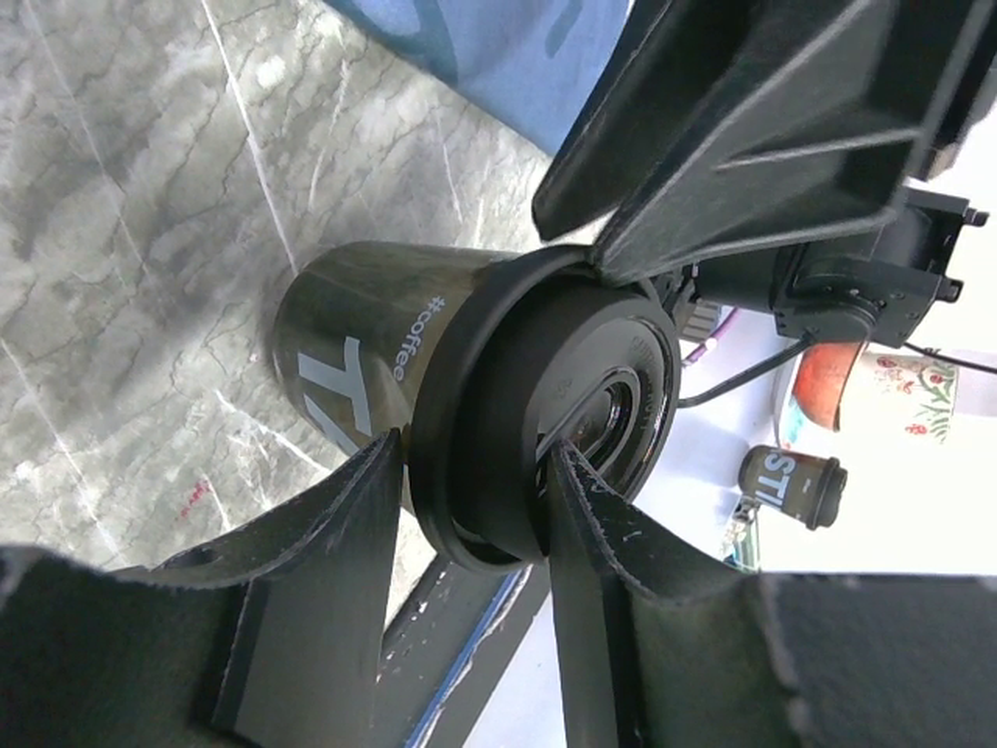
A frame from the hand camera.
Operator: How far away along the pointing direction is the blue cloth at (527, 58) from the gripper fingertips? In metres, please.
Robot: 0.162 metres ahead.
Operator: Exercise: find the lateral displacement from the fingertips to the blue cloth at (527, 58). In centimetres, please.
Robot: Something like 1.6 centimetres right.
